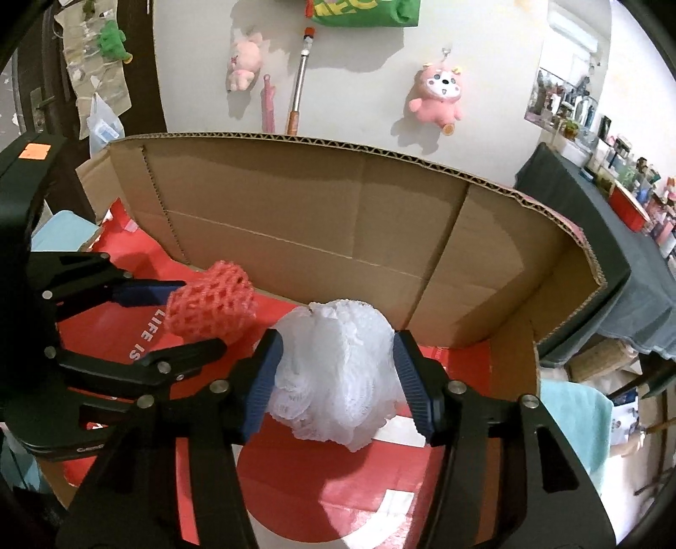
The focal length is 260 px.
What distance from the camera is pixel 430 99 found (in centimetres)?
66.7

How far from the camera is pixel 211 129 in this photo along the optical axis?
1094 millimetres

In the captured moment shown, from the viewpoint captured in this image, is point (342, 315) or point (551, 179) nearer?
point (342, 315)

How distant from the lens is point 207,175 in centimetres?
14.0

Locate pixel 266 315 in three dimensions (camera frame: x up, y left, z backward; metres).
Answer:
(-0.037, 0.055, -0.202)

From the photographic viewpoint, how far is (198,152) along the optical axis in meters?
0.128

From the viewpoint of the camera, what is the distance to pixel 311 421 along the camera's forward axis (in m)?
0.106

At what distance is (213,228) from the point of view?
17.5 centimetres

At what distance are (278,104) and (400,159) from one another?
41.97 inches

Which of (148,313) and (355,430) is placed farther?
(148,313)

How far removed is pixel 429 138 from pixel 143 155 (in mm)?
952

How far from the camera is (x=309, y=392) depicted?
10.6cm

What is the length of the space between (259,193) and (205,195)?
46 millimetres

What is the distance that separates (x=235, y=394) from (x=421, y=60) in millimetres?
988

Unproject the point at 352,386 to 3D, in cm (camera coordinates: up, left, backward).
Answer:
(-5.1, -0.7, -10.5)

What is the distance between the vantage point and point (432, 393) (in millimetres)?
73

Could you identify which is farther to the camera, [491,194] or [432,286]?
[432,286]
